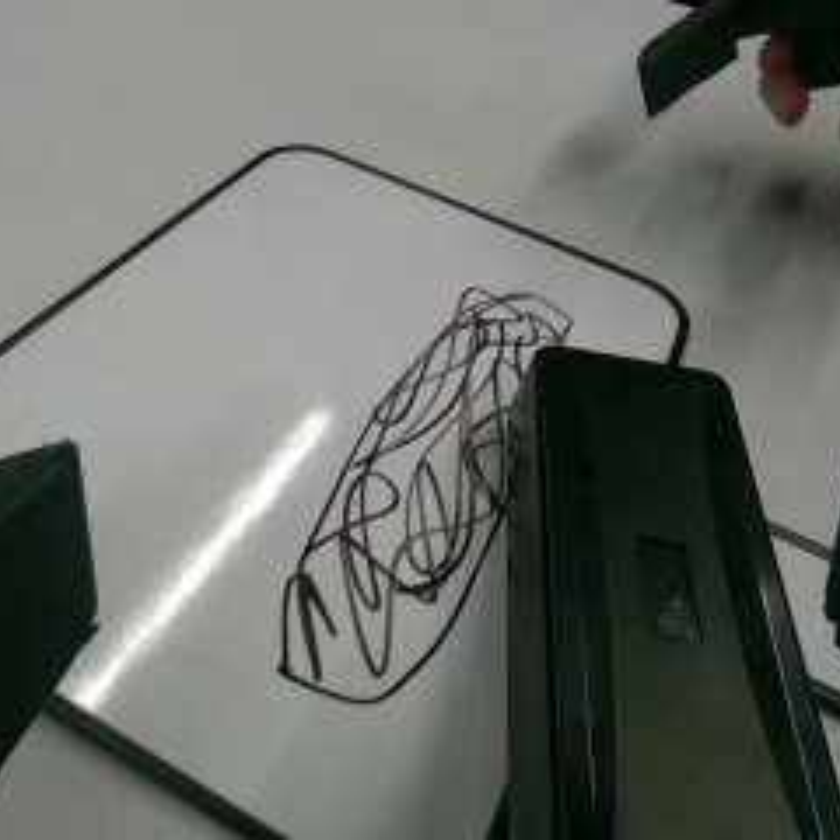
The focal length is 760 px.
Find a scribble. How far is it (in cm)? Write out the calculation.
Pixel: (393, 551)
Opposite edges: (350, 456), (500, 531)
Span in pixels = √((500 − 350)² + (531 − 456)²) = 168 px
Actual span ≈ 4.1 cm
Depth = focal length × actual span ÷ span in pixels = 760 × 4.1 ÷ 168 = 18.5 cm
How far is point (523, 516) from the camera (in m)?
0.163
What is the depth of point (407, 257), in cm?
24.7
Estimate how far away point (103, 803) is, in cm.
13.2
